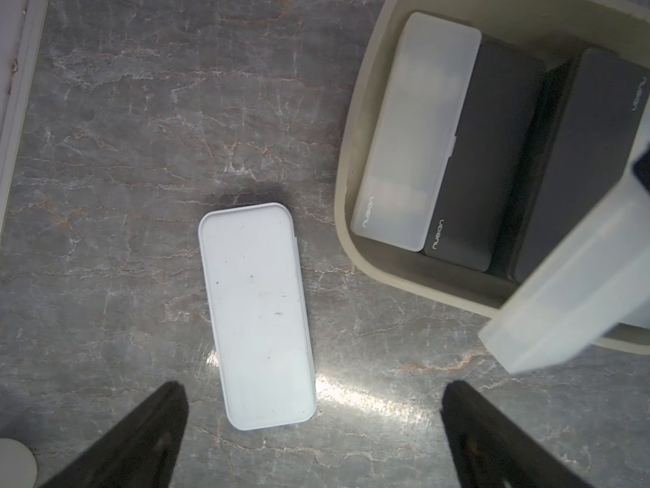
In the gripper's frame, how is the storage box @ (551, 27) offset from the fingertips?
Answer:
right 227 millimeters; up 139 millimeters; forward 250 millimeters
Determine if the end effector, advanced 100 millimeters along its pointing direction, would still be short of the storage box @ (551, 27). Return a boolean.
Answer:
true
